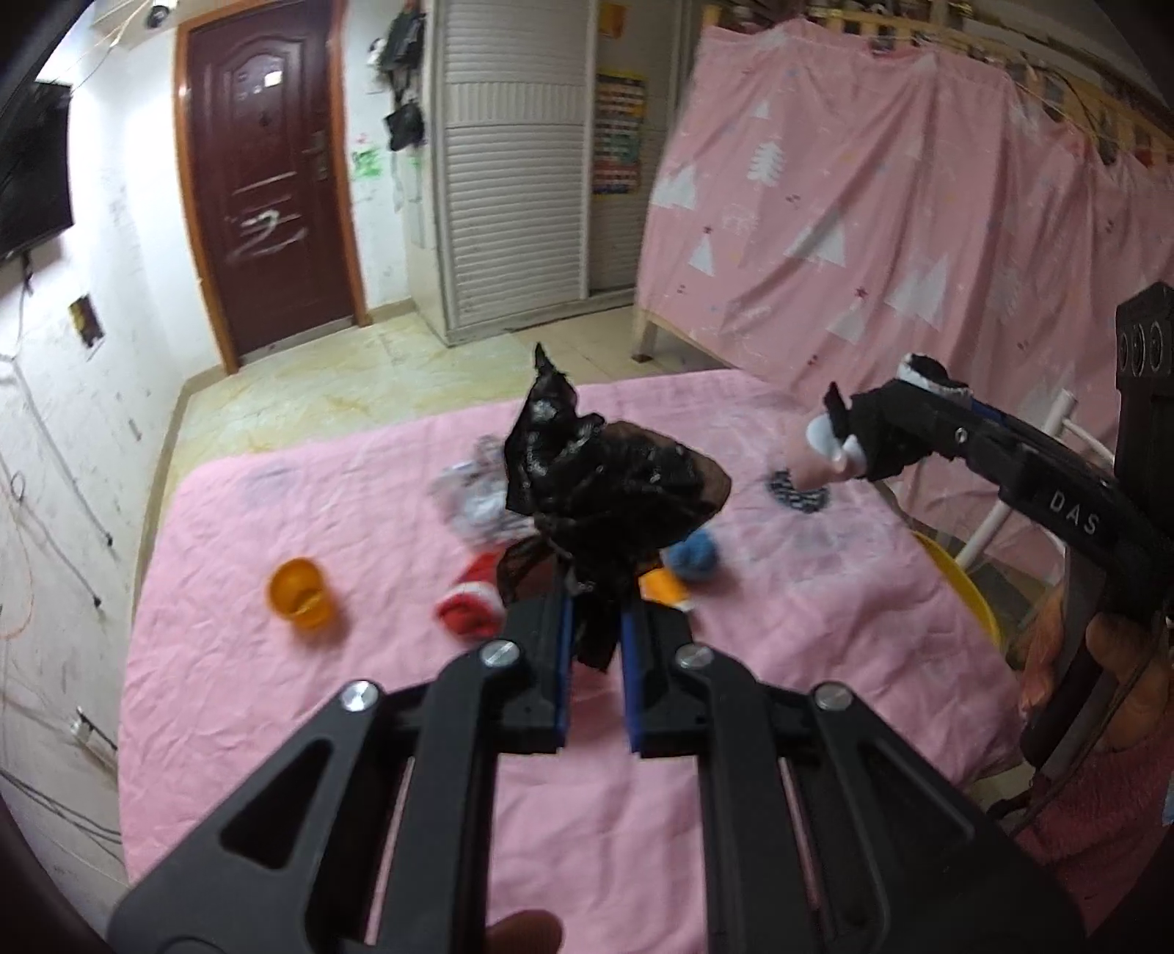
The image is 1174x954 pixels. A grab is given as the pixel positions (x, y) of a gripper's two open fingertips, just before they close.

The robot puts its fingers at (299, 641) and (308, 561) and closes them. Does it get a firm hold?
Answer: Yes

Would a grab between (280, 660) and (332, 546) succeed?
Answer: Yes

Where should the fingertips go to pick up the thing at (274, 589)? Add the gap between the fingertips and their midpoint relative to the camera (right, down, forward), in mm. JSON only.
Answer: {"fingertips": [[268, 631], [341, 569]], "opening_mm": 63, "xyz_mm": [-169, 80, 217]}

